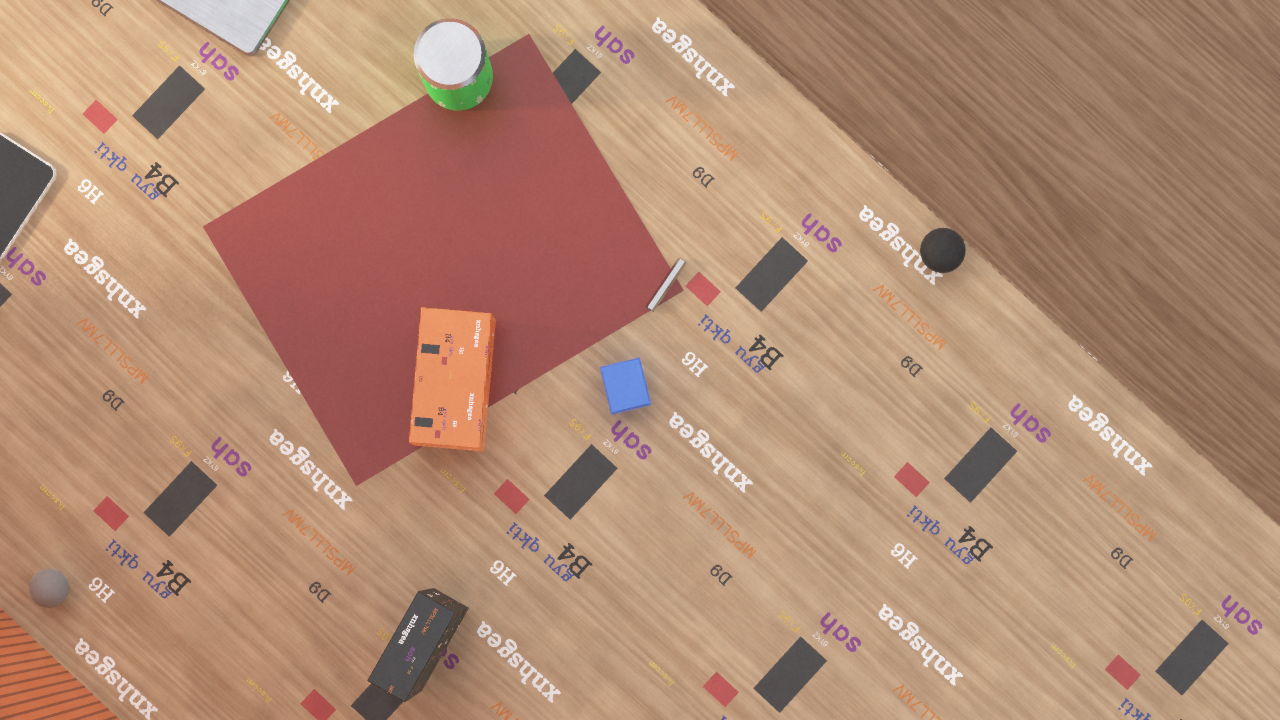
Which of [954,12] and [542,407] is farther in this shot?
[954,12]

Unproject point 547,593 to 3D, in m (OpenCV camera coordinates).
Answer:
(-0.087, 0.220, 2.467)

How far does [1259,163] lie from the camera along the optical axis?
3.204 m

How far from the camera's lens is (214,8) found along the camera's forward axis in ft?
8.182

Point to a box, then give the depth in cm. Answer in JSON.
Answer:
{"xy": [452, 379], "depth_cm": 240.6}

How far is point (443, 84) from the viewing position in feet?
7.799

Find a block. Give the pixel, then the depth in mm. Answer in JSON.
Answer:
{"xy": [625, 386], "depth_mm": 2456}

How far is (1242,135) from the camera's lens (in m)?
3.207

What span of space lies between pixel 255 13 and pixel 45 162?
0.245 meters

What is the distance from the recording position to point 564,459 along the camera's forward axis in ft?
8.122

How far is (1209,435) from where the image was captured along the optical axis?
318.0cm

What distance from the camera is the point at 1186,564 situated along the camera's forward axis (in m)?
2.469

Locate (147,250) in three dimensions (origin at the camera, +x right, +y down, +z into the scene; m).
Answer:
(-0.469, -0.104, 2.489)

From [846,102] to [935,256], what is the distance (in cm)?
79.0

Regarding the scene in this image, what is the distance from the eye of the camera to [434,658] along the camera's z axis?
2.357 m

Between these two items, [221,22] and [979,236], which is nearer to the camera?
[221,22]

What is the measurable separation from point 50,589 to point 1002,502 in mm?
896

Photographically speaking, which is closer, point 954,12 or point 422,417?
point 422,417

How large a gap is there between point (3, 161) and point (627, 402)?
63.8 cm
